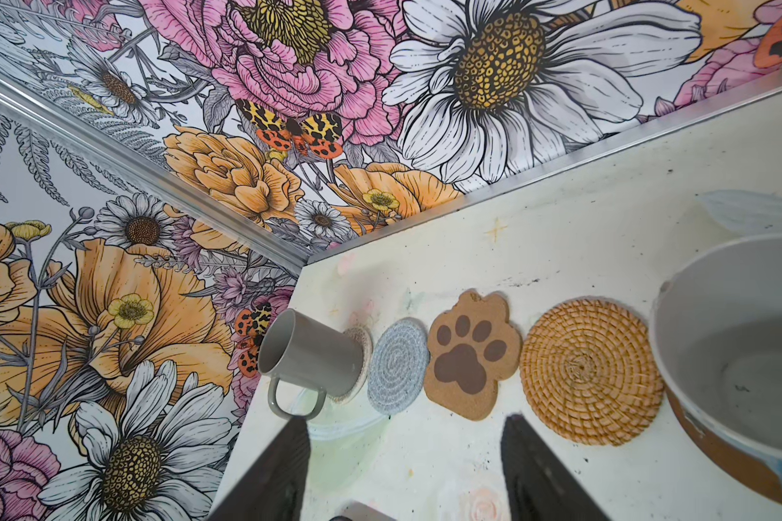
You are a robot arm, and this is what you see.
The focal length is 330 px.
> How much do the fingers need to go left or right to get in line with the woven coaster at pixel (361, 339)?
left by 0.059 m
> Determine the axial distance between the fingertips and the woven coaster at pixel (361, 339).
0.314 m
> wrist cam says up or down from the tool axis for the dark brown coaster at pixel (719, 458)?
down
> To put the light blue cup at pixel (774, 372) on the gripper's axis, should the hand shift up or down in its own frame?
down
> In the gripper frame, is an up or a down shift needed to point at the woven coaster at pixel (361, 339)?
down
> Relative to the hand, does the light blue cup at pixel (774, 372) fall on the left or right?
right
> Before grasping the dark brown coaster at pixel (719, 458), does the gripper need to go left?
no
